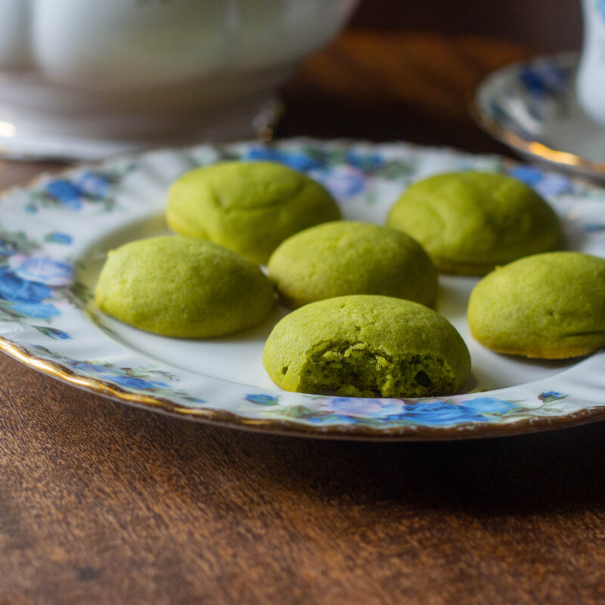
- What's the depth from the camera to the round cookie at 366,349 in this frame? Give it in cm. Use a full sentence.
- The range from the camera to the round cookie at 366,349 is 33 centimetres.
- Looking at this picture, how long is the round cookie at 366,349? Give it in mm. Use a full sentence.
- The longest side of the round cookie at 366,349 is approximately 54 millimetres.
